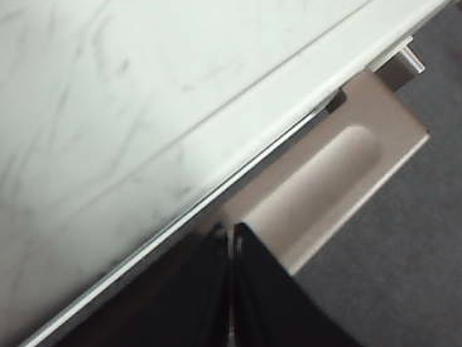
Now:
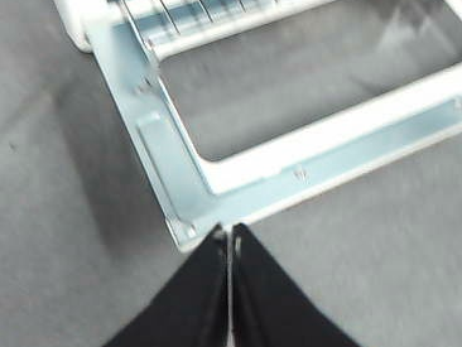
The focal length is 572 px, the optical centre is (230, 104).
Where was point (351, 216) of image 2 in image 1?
out of view
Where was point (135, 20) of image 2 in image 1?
out of view
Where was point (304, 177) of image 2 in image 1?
out of view
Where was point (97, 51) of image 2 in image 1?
out of view
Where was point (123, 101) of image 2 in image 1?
out of view
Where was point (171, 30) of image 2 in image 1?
out of view
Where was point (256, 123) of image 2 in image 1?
out of view
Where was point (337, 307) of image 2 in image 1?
out of view
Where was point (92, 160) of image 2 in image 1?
out of view
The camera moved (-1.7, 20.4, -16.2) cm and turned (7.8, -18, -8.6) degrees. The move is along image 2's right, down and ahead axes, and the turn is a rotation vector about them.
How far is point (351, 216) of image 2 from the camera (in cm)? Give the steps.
Same point in image 1: out of view, so can't triangulate
Depth by eye ~ 37.6 cm
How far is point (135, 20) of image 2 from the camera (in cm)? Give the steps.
Same point in image 1: out of view, so can't triangulate
Depth by eye ~ 38.9 cm
